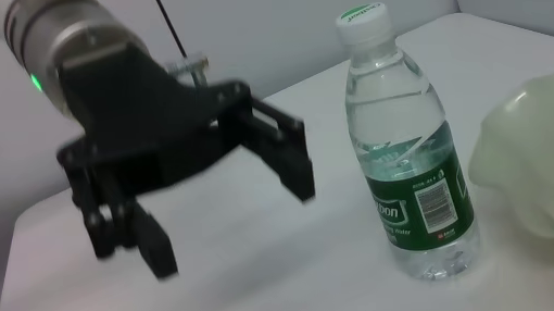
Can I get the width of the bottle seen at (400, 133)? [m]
0.057 metres.
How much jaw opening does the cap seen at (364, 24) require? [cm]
2.9 centimetres.
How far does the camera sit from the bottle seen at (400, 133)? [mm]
374 millimetres.
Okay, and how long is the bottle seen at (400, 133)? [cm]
17.8 centimetres.
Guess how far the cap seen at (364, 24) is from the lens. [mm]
355 millimetres.
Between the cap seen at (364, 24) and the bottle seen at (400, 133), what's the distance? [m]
0.066 metres.
